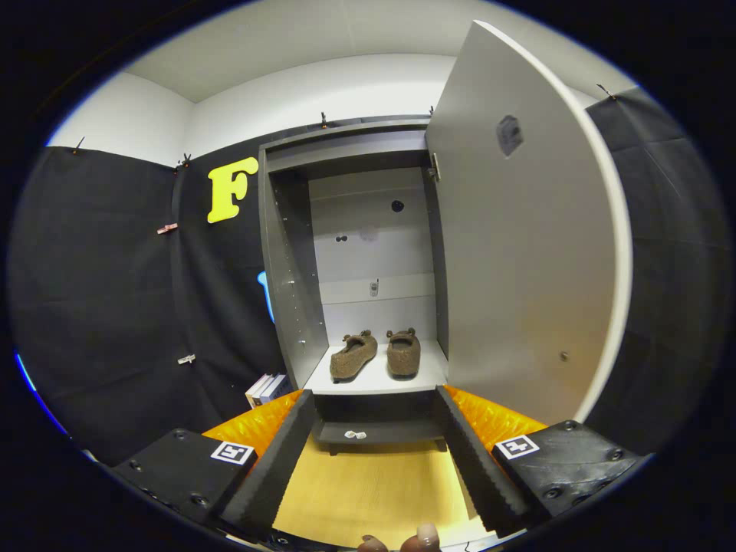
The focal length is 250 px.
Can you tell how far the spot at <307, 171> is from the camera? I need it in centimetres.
About 57.3 cm
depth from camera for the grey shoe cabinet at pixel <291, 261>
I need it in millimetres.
About 569 mm
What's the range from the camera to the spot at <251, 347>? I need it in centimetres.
About 93.2 cm
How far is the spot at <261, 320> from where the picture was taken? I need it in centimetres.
About 92.6 cm
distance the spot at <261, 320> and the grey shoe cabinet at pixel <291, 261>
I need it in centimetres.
About 49.6 cm
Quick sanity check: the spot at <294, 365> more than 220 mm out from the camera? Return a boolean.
True
